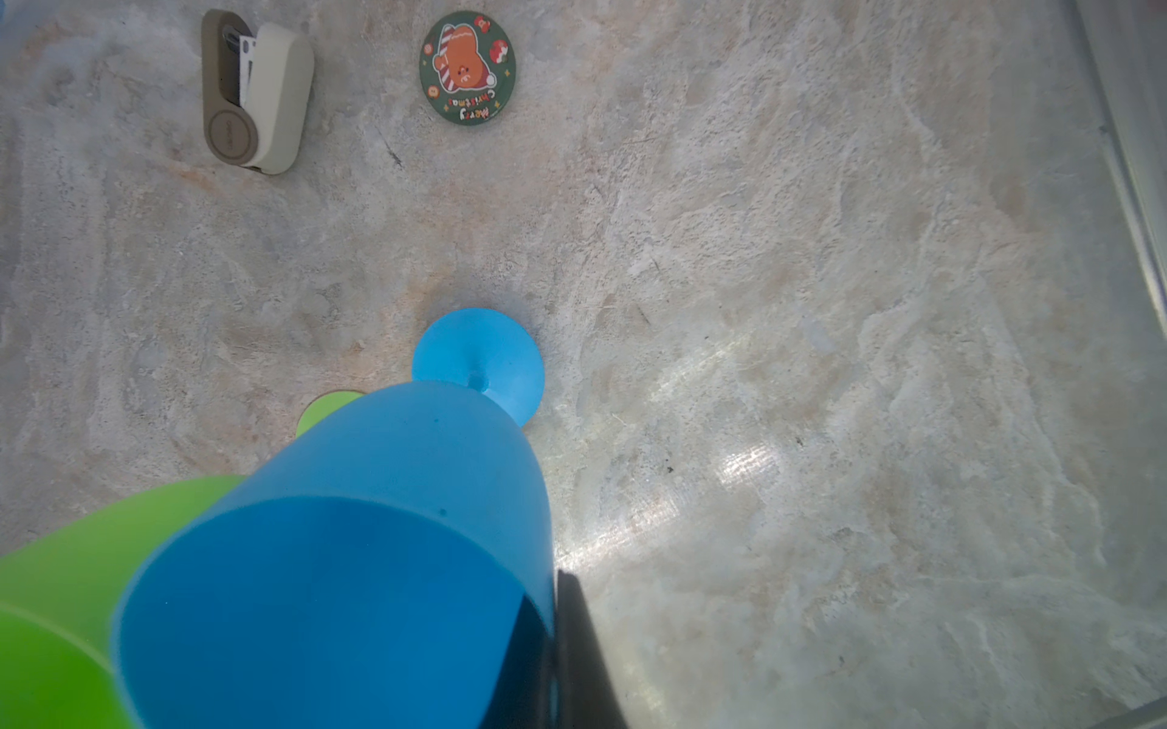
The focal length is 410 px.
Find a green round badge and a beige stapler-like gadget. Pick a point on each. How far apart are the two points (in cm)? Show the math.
Green round badge: pixel (468, 54), depth: about 20.6 cm
Beige stapler-like gadget: pixel (257, 69), depth: about 19.7 cm
Gap across the image: about 10.0 cm
Depth gap = 20.6 - 19.7 = 0.9 cm
Distance = sqrt(gap across the image^2 + depth gap^2) = sqrt(10.0^2 + 0.9^2) = 10.0 cm
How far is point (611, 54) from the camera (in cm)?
21.0
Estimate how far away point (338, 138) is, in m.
0.23
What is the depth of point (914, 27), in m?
0.20
